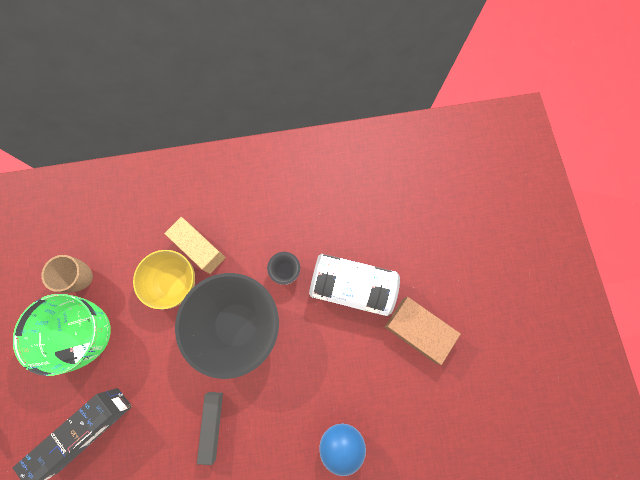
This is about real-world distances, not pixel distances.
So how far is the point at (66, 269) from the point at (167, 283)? Approximately 15.2 centimetres
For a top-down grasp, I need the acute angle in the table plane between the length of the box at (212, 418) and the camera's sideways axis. Approximately 87°
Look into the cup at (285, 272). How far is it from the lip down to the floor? Approximately 3.4 centimetres
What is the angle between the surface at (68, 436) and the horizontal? Approximately 0°
